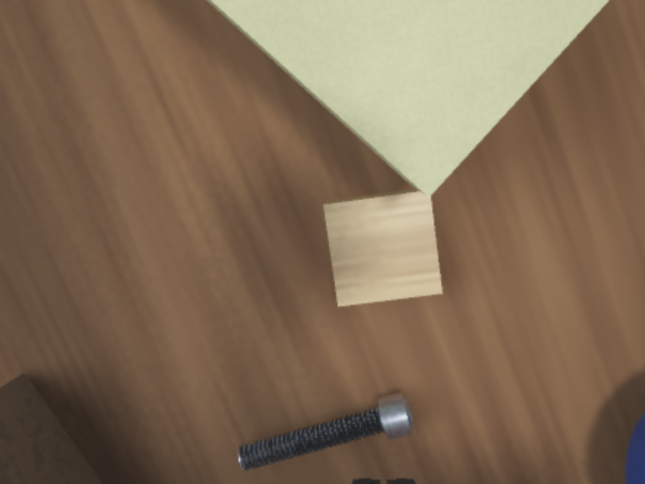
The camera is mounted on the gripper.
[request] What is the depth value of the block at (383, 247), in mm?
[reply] About 156 mm
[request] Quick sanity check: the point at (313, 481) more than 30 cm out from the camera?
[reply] No
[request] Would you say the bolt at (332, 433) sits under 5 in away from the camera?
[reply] No
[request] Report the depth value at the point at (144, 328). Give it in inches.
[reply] About 7.1 in
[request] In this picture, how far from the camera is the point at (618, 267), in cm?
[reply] About 16.6 cm
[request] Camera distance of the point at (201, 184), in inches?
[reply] About 6.8 in
